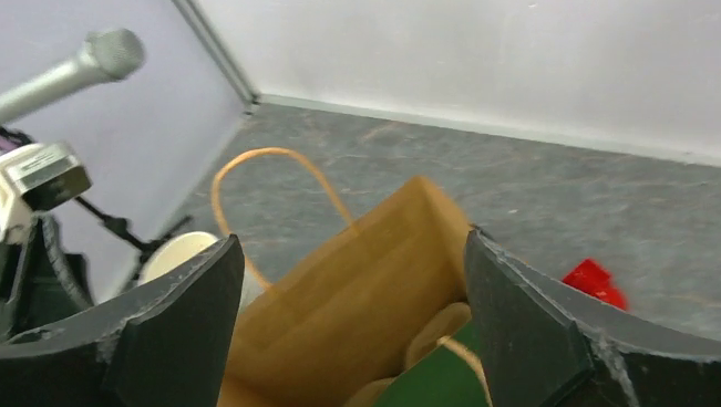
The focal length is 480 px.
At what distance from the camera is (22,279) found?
10.37 inches

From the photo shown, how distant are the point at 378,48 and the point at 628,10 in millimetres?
346

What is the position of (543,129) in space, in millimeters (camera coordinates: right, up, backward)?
(262, 106, -684)

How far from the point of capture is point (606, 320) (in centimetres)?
8.2

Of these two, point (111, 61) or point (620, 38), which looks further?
point (620, 38)

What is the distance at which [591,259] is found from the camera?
527mm

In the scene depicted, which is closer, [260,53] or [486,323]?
[486,323]

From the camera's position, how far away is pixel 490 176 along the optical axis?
2.203 feet

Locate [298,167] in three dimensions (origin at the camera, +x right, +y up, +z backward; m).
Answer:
(-0.106, 0.062, -0.819)

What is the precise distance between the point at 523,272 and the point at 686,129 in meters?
0.601

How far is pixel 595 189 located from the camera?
604 millimetres

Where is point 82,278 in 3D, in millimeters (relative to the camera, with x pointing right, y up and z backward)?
(-202, -54, -346)

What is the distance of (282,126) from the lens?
35.45 inches

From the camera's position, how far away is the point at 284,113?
926 mm

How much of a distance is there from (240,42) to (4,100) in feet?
1.578

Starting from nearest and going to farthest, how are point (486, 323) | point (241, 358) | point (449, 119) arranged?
point (486, 323) < point (241, 358) < point (449, 119)

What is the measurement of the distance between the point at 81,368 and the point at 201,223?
79.3 centimetres

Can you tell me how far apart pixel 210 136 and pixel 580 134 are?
68.2cm

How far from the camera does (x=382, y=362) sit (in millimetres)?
497

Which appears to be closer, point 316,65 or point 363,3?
point 363,3

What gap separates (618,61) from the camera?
21.70 inches

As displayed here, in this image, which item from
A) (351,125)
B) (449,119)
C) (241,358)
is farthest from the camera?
(351,125)

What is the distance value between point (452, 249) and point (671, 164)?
358 millimetres
